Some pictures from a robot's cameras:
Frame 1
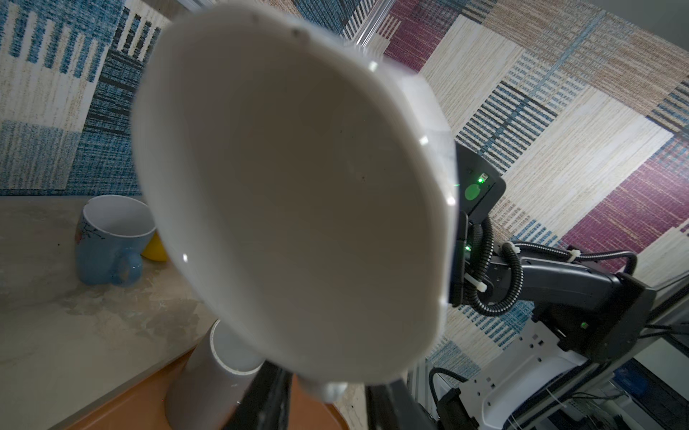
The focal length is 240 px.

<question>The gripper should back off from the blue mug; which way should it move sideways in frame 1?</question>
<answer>right</answer>
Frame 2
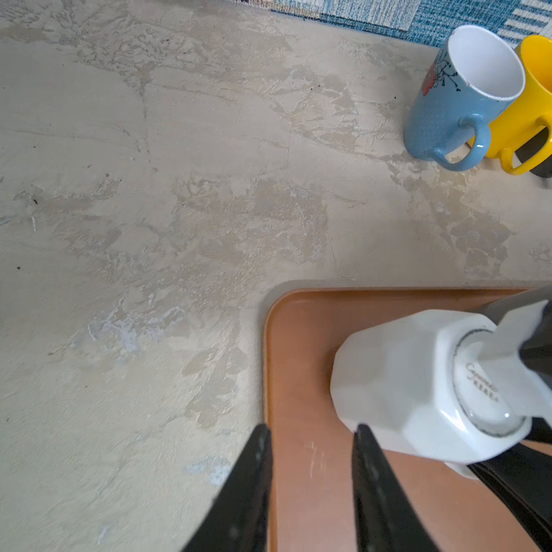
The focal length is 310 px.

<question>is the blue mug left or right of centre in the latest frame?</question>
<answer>right</answer>
